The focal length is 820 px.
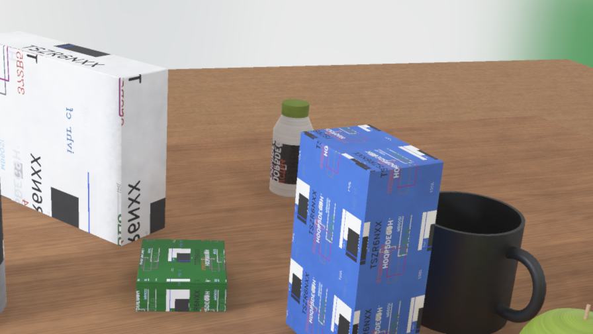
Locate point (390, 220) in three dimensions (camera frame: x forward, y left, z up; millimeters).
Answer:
(551, -63, -36)

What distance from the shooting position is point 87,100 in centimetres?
74.0

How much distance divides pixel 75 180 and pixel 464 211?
36.3 cm

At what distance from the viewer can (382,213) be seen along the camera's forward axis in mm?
546

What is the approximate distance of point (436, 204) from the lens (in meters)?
0.569

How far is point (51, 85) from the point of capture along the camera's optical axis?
764mm

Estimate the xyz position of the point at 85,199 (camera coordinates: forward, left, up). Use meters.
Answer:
(0.776, 0.200, -0.031)

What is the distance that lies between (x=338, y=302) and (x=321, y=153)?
0.106 meters

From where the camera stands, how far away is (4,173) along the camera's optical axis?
0.841m

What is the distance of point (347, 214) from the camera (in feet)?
1.828

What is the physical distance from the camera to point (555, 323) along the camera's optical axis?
538mm

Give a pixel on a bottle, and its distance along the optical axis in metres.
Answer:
(288, 146), 0.890 metres

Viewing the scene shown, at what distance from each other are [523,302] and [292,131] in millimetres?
307

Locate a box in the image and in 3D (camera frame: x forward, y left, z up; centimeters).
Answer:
(83, 136), at (75.5, 19.6, 2.8)

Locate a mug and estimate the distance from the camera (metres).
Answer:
(477,266), 0.636 metres

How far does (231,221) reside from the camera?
2.744 feet

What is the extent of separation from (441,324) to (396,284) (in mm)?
104

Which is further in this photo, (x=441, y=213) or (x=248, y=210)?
(x=248, y=210)

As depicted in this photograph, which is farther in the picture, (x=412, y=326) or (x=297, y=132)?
(x=297, y=132)

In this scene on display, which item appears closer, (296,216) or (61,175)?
(296,216)
